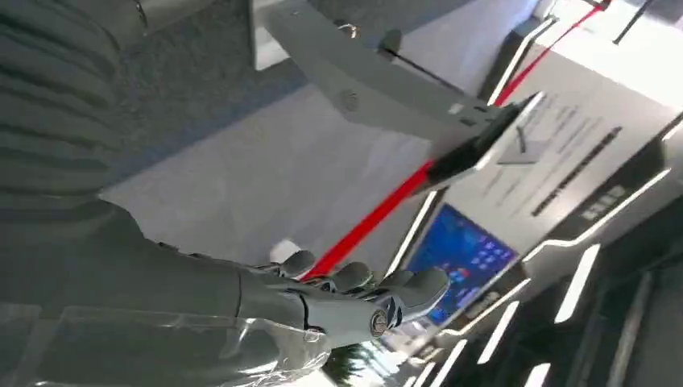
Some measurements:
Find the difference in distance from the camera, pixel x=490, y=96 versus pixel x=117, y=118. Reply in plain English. About 430.6 cm.
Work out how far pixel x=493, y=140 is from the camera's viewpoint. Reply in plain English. Close to 97.2 cm.
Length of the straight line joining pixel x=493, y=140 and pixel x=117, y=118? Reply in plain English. They're about 122.8 cm apart.
